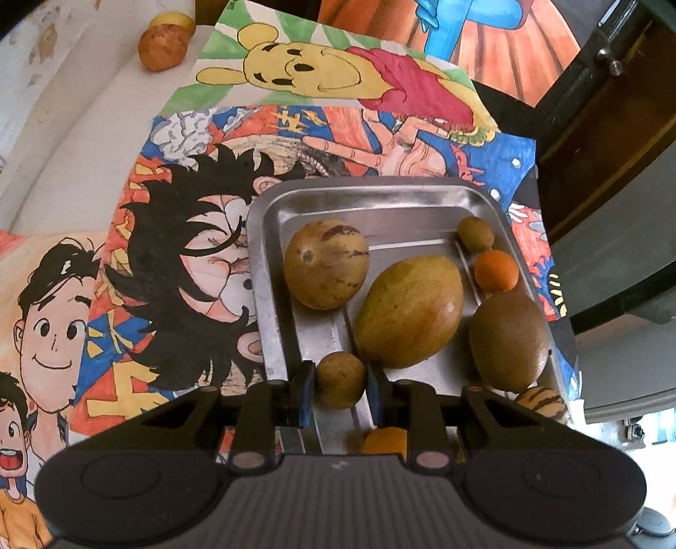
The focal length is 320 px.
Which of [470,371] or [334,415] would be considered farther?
[470,371]

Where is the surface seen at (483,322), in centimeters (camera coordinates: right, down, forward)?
(8.4, 1.7, 17.0)

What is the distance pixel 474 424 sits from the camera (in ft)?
0.250

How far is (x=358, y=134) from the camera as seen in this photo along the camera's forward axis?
23.4cm

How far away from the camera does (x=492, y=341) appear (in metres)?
0.163

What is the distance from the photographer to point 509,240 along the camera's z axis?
0.727ft

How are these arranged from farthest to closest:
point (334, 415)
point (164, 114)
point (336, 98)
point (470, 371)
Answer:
1. point (336, 98)
2. point (164, 114)
3. point (470, 371)
4. point (334, 415)

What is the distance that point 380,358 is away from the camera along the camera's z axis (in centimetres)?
15.9

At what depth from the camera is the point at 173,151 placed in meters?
0.206

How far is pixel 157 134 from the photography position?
209 millimetres

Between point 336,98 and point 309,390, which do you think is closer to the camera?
point 309,390

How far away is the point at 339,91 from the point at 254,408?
1.007 feet

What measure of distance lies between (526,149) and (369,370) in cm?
27.7

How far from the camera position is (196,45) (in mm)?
272

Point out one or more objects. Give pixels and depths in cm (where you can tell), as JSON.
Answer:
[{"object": "green-yellow mango", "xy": [409, 311], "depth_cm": 14.8}, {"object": "dark wooden door", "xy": [600, 127]}, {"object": "striped round fruit", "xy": [325, 264], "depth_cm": 15.6}, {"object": "steel tray", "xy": [264, 270], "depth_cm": 17.6}, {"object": "small round brown fruit", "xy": [340, 376], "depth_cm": 13.5}, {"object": "big brown fruit", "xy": [507, 340], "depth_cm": 15.8}]

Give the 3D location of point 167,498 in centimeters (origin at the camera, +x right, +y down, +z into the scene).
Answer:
(-3.2, 3.8, 4.2)

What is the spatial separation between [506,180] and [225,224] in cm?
24.6

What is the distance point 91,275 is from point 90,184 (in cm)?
8.9
